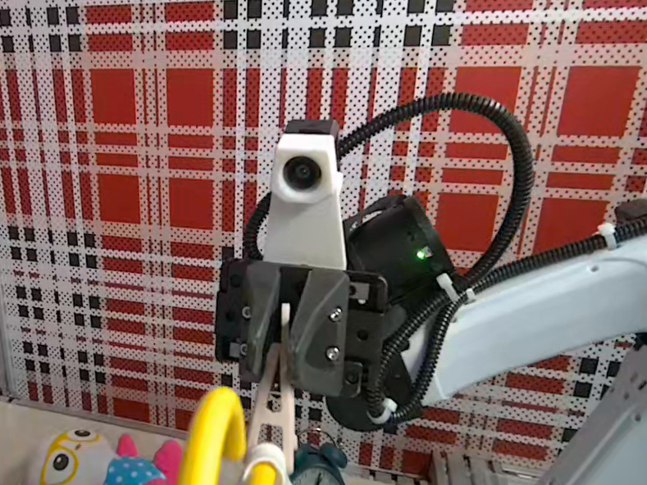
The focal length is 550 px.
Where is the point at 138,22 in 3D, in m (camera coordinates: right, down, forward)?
(-0.249, -0.278, 0.710)

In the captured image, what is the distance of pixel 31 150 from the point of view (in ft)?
2.537

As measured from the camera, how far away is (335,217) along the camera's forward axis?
338mm

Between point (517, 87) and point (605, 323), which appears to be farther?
point (517, 87)

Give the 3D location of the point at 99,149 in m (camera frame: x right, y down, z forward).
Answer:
(-0.330, -0.131, 0.768)

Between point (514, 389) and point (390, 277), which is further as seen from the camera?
point (514, 389)

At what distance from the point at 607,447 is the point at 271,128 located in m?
0.479

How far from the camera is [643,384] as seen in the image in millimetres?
484

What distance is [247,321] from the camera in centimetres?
32.8

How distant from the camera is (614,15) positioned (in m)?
0.698

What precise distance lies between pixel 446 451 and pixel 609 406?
0.408 m

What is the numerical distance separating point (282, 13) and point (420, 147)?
232 mm

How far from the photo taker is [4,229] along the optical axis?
2.680ft

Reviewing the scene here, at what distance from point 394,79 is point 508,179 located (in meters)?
0.177

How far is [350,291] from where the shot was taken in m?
0.350

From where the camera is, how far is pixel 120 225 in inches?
31.61

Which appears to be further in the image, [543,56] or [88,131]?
[88,131]

